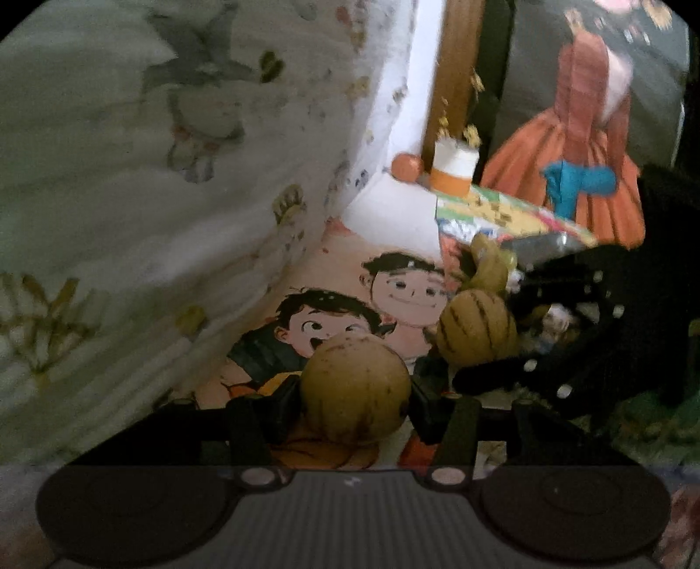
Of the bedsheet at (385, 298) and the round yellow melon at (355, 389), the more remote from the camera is the bedsheet.
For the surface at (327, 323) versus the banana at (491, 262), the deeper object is the banana at (491, 262).
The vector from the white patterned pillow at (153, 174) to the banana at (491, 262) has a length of 27.3 cm.
